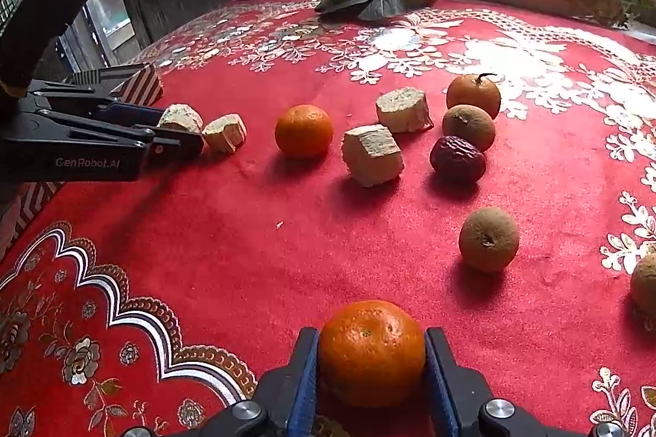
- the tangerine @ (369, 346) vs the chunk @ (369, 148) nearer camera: tangerine
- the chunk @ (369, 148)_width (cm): 2.6
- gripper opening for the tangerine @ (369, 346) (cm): 3.1
